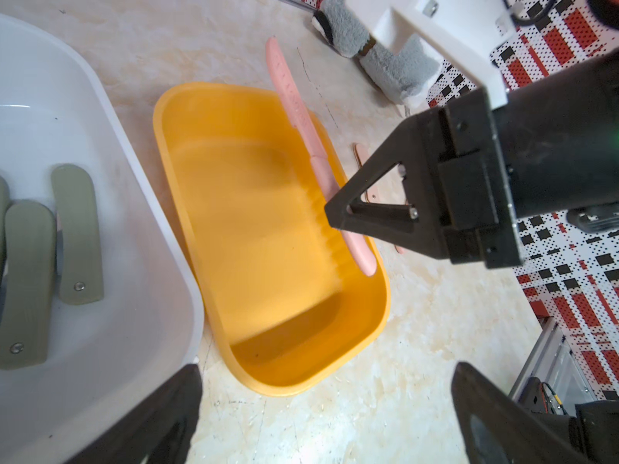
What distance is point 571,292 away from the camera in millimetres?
521

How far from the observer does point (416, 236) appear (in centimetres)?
13.1

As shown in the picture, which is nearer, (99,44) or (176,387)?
(176,387)

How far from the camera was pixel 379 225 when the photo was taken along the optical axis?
0.482 feet

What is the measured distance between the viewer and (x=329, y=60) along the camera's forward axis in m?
0.452

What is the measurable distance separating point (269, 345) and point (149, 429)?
17.5cm

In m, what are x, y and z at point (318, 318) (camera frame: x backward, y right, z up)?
(-0.273, 0.010, -0.084)

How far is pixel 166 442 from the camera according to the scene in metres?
0.083

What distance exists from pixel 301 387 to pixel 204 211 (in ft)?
0.548

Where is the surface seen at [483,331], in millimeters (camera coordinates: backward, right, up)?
(-406, 281, -151)

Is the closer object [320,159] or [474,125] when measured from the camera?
[474,125]

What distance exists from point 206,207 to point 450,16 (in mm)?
225

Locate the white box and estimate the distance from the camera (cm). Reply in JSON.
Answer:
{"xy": [151, 201], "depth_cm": 17.3}

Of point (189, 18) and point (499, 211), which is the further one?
point (189, 18)

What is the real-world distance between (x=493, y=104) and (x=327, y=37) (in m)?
0.433

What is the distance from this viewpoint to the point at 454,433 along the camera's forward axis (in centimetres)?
30.8

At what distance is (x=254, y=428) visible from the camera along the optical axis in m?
0.212

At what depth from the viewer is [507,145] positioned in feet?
0.336
